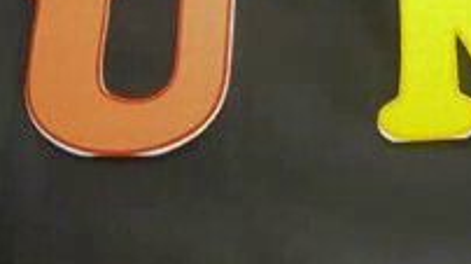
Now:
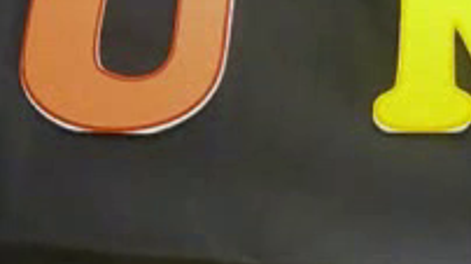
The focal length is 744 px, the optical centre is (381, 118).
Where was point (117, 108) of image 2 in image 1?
[123, 131]
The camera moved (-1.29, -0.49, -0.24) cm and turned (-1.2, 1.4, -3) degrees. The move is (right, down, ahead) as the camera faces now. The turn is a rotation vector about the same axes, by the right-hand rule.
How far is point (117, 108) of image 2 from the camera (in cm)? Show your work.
In image 1: (123, 131)
Lens distortion: too large to triangulate
Estimated depth ≈ 78.7 cm
